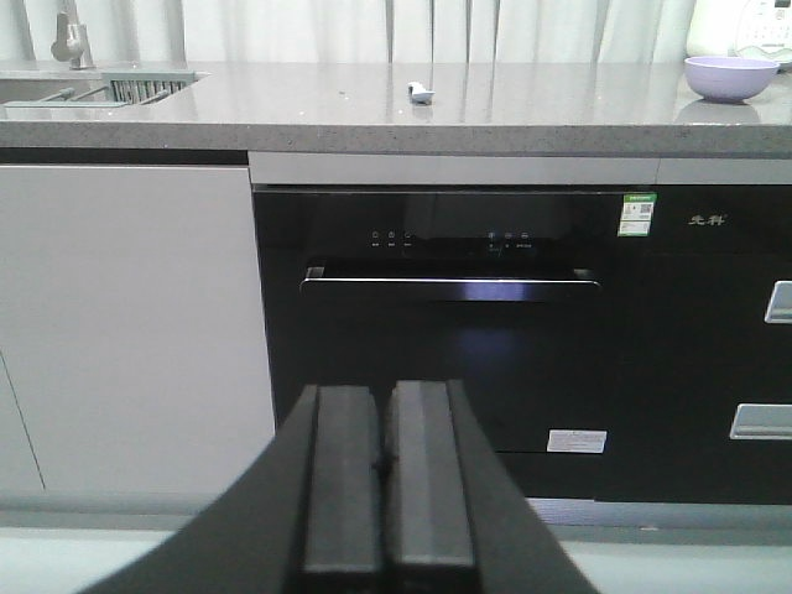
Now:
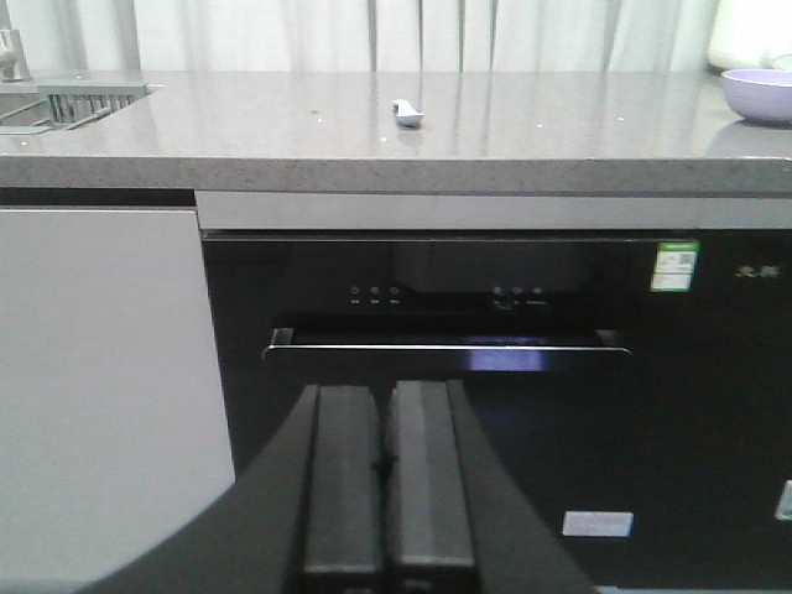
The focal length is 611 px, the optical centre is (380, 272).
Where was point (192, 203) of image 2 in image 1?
[245, 162]
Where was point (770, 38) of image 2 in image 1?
[736, 32]
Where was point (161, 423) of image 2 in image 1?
[213, 349]
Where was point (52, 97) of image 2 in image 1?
[113, 82]
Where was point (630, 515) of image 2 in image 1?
[604, 433]
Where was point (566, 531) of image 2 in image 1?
[549, 448]
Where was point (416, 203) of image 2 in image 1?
[425, 162]
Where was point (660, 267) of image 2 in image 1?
[625, 216]
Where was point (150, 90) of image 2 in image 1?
[198, 77]
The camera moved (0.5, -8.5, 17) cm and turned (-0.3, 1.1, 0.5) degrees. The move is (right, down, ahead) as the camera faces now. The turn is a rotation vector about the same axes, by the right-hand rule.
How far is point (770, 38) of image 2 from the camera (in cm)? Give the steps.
Match in image 1: (736, 32)
Lens distortion: small
With the camera's turn undone = (736, 32) rotated by (0.3, -1.1, -0.5) degrees = (719, 28)
Shift in x = 719 - 770 = -51 px
Pixels from centre = 719 - 380 = 339 px
Depth = (focal length * move right - pixels from centre * move ahead) / shift = (611 * 0.5 - 339 * 17) / (-51) = (305.5 - 5763) / (-51) = -5457.5 / (-51) = 107.0 cm
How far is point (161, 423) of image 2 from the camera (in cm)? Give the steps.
Match in image 1: (213, 349)
Lens distortion: small
With the camera's turn undone = (213, 349) rotated by (0.3, -1.1, -0.5) degrees = (201, 348)
Shift in y = 348 - 423 = -75 px
Pixels from centre = 348 - 272 = 76 px
Depth = (focal length * move down - pixels from centre * move ahead) / shift = (611 * (-8.5) - 76 * 17) / (-75) = (-5193.5 - 1292) / (-75) = -6485.5 / (-75) = 86.5 cm
